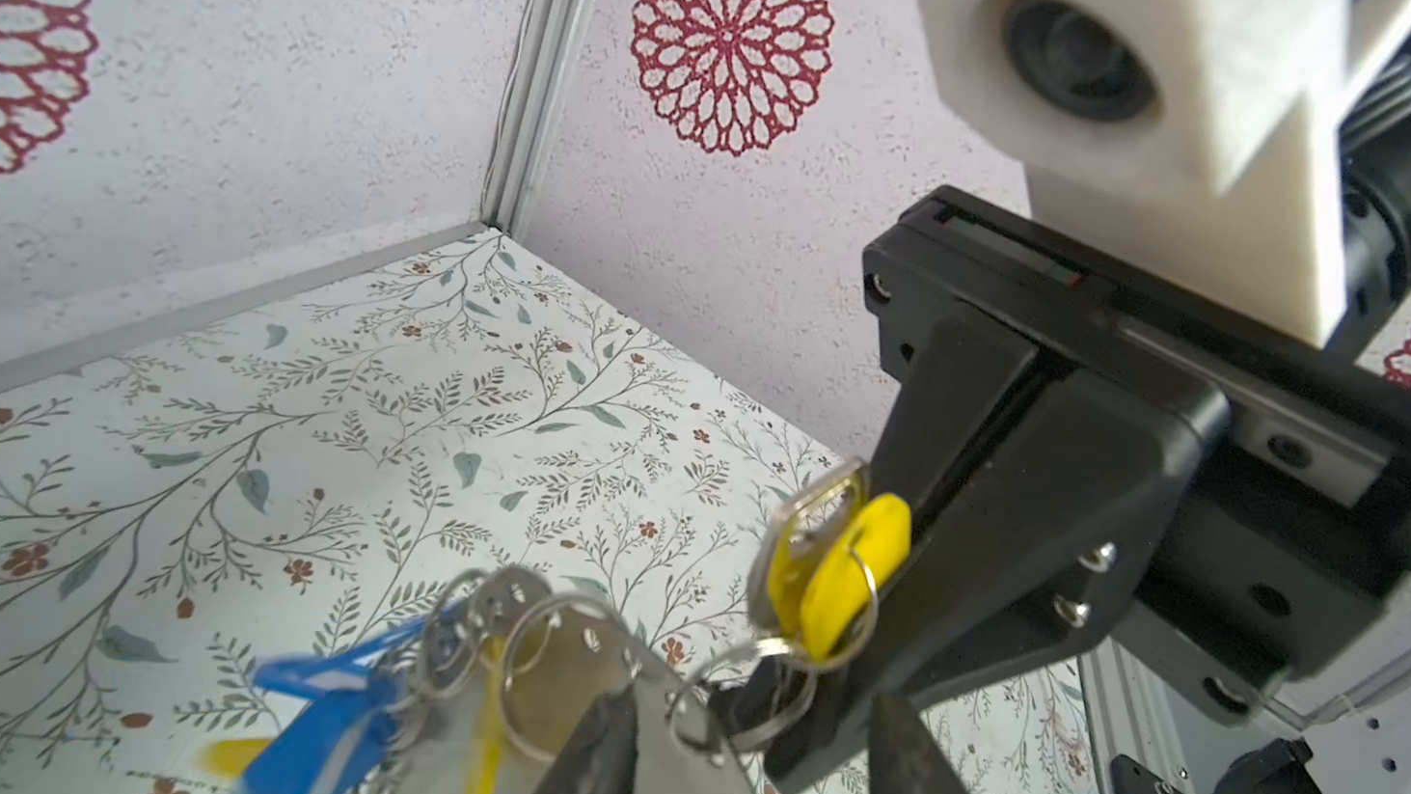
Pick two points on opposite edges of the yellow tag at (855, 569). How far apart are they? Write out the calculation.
Actual size ~ 2.4 cm
Opposite edges: (801, 638), (907, 504)
Apparent size = sqrt((907 - 801)**2 + (638 - 504)**2) = 171 px
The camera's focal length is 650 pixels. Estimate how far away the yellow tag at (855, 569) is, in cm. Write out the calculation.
Distance from the camera = focal length * actual size / apparent size = 650 * 2.4 / 171 = 9.1 cm
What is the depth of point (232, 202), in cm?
48.1
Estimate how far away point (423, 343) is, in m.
0.526
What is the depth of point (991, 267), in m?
0.127
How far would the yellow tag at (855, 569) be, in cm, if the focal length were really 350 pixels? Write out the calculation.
Distance from the camera = focal length * actual size / apparent size = 350 * 2.4 / 171 = 4.9 cm
